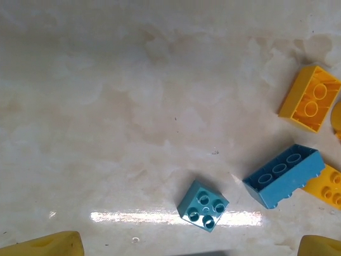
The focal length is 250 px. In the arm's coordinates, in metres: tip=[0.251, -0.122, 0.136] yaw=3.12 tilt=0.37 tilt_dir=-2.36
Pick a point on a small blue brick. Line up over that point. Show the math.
Small blue brick: at (203, 206)
Spot straight below the gripper: (152, 167)
Gap right in the picture ≈ 0.039 m
Gap up in the picture ≈ -0.030 m
Picture right, in the arm's axes = (cos(yaw), sin(yaw)) = (cos(3.12), sin(3.12)) = (-1.000, 0.022)
Picture up, in the arm's axes = (-sin(yaw), cos(yaw)) = (-0.022, -1.000)
Move = gap right * picture right + gap up * picture up = 0.039 * (-1.000, 0.022) + (-0.030) * (-0.022, -1.000) = (-0.038, 0.031) m
New position = tip + move = (0.251, -0.122) + (-0.038, 0.031) = (0.213, -0.091) m
Length of the move = sqrt((-0.038)^2 + 0.031^2) = 0.049 m
Lined up already (within 0.02 m)? 0.049 >= 0.02, so no
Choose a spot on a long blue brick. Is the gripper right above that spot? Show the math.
Long blue brick: at (285, 175)
Spot straight below the gripper: (152, 167)
Gap right in the picture ≈ 0.105 m
Gap up in the picture ≈ -0.005 m
Picture right, in the arm's axes = (cos(yaw), sin(yaw)) = (cos(3.12), sin(3.12)) = (-1.000, 0.022)
Picture up, in the arm's axes = (-sin(yaw), cos(yaw)) = (-0.022, -1.000)
Move = gap right * picture right + gap up * picture up = 0.105 * (-1.000, 0.022) + (-0.005) * (-0.022, -1.000) = (-0.105, 0.007) m
New position = tip + move = (0.251, -0.122) + (-0.105, 0.007) = (0.146, -0.115) m
Length of the move = sqrt((-0.105)^2 + 0.007^2) = 0.105 m
Lined up (within 0.02 m)? 0.105 >= 0.02, so no
